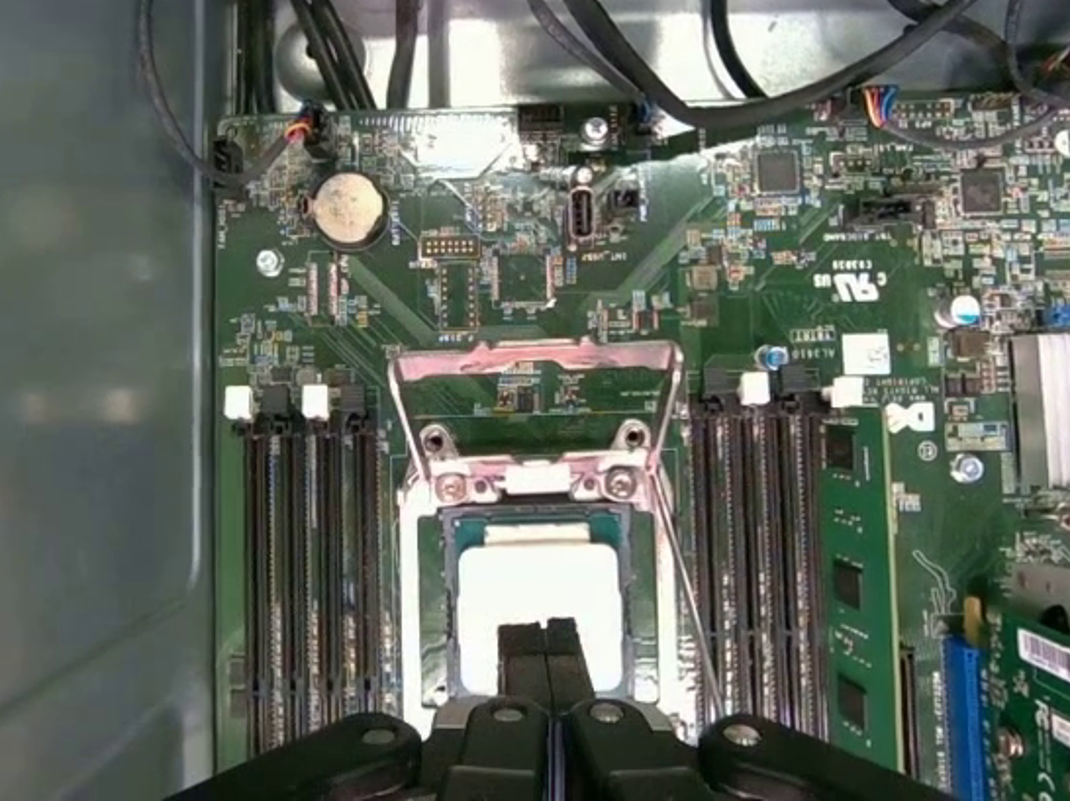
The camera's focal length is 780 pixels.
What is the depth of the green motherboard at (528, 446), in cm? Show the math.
Actual size ≈ 22.6 cm
Opposite edges: (218, 441), (1021, 455)
Size in the image = √((1021 − 218)² + (455 − 441)²) = 803 px
Depth = focal length × actual size / size in the image = 780 × 22.6 / 803 = 22.0 cm
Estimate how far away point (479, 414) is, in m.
0.219
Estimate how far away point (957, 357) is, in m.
0.217
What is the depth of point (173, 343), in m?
0.203
